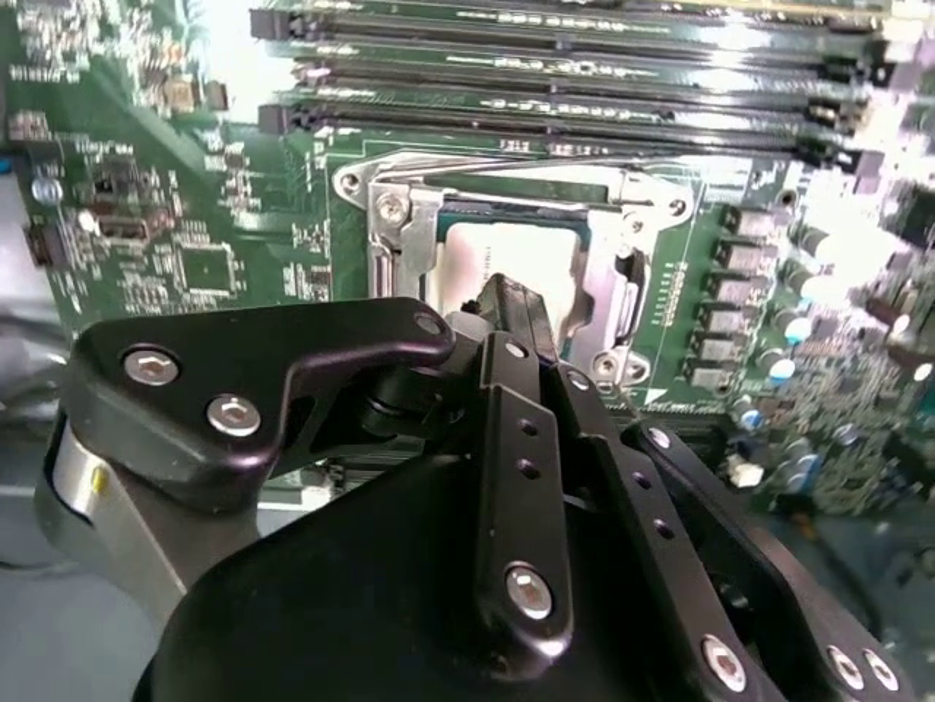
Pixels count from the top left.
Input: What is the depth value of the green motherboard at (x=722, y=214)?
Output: 6.7 inches
